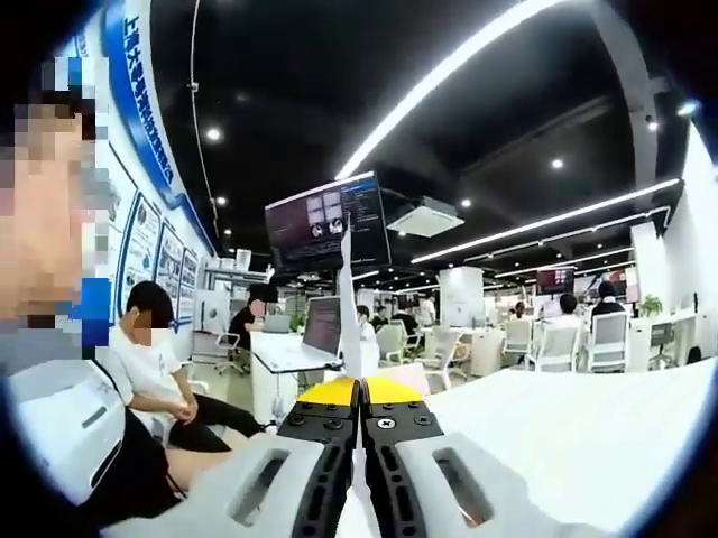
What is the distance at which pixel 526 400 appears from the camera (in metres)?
0.575

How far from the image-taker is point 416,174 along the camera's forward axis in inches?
117.70

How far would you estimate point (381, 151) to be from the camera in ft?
8.561

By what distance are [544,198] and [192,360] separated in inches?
264.24

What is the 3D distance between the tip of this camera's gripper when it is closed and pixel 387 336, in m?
3.100

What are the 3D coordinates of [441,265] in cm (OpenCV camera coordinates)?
(193.9, -17.2, 535.9)

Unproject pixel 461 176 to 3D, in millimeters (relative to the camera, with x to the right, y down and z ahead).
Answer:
(1435, -1347, 2904)

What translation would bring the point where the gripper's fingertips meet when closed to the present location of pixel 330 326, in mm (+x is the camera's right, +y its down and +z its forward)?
(-123, 154, 763)

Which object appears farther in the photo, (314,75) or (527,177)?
(527,177)

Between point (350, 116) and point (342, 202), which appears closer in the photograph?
point (342, 202)

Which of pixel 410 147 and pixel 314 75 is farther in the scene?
pixel 410 147

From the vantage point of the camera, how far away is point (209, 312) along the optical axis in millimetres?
3677

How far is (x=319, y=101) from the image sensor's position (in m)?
1.856

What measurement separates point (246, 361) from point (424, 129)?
161.63 inches

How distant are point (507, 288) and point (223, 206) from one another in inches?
260.69

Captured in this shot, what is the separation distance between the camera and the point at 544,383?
67.9 centimetres

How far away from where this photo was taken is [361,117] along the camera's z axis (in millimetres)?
2068

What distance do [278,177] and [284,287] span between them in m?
2.683

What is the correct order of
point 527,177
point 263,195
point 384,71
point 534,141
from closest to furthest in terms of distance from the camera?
point 384,71
point 534,141
point 527,177
point 263,195

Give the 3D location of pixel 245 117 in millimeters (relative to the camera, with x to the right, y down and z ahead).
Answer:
(-1241, -1690, 1937)

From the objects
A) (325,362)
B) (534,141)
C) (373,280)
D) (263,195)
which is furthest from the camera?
(373,280)

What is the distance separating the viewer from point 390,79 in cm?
156.9

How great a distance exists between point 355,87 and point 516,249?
5.104 m

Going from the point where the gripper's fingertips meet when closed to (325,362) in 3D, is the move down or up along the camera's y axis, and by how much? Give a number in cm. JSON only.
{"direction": "down", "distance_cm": 25.5}

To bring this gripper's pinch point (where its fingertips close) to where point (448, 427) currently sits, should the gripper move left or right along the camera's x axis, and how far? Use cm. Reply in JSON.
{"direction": "right", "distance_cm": 23.3}

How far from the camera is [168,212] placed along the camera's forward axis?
6.712 ft

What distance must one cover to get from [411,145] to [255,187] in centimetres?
242.3
